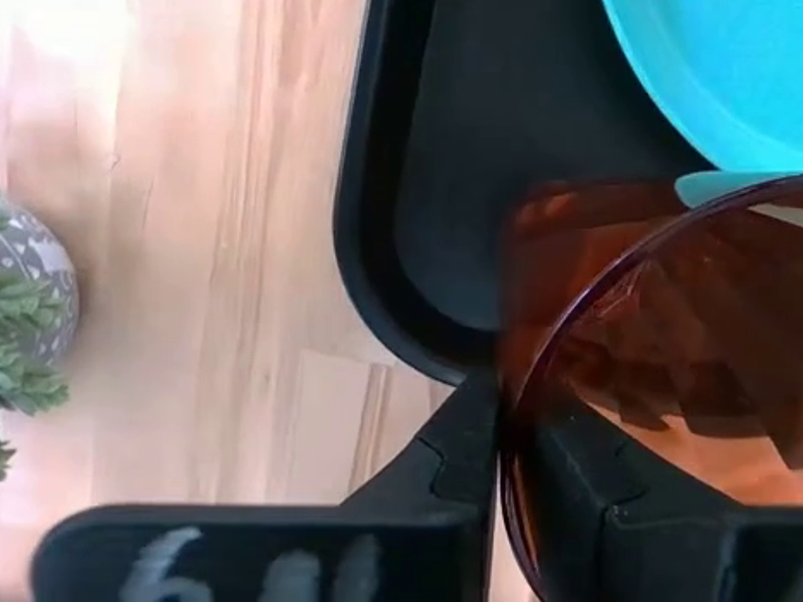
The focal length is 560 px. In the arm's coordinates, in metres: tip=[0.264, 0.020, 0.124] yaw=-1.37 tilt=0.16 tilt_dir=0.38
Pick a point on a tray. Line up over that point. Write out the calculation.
Tray: pixel (502, 105)
Where the gripper would land: (492, 280)
Offset right in the picture ~ 0.003 m
Offset up in the picture ~ 0.074 m
Picture right, in the arm's axes = (cos(yaw), sin(yaw)) = (cos(-1.37), sin(-1.37)) = (0.199, -0.980)
Picture up, in the arm's axes = (-sin(yaw), cos(yaw)) = (0.980, 0.199)
Move = offset right * picture right + offset up * picture up = 0.003 * (0.199, -0.980) + 0.074 * (0.980, 0.199) = (0.073, 0.012) m
Target = tip + move = (0.264, 0.020) + (0.073, 0.012) = (0.337, 0.032) m
Length of the move = sqrt(0.073**2 + 0.012**2) = 0.074 m
Lined up before moving (within 0.02 m)? 0.074 >= 0.02, so no
